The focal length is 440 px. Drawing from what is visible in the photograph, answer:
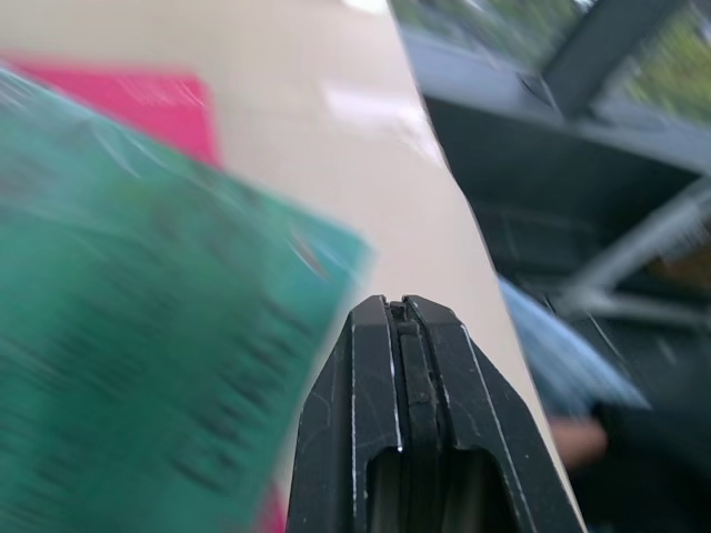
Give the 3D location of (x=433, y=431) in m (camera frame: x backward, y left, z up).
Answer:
(-0.060, -0.012, -0.023)

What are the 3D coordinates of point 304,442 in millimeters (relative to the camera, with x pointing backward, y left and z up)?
(-59, 6, -24)

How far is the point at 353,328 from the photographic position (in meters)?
0.074

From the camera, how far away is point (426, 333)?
0.246ft

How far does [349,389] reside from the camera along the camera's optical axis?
0.065 meters

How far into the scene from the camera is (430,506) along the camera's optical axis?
0.201 ft

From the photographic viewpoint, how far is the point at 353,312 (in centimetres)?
8.1

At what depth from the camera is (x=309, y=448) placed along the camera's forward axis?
0.191 ft

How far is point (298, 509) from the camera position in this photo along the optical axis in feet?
0.174

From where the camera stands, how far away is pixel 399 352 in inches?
2.81

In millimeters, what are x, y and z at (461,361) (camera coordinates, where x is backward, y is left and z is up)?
(-68, -18, -15)

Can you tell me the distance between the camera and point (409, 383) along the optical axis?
0.065 metres
